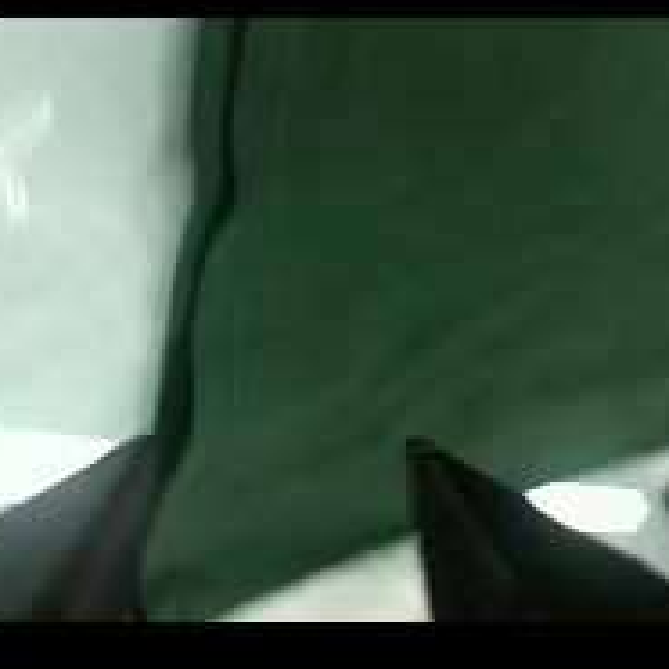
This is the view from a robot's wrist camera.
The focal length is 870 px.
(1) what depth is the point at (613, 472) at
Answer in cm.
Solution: Maybe 47.9 centimetres.
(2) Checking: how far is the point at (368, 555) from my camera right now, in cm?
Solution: 37.5 centimetres or so.
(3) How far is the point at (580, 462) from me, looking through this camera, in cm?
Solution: That's 44.8 centimetres.
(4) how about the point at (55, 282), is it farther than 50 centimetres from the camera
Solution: nope
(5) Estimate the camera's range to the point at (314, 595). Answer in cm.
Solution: Around 36.4 centimetres.
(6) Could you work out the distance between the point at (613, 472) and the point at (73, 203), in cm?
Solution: Estimated: 35.7 centimetres.
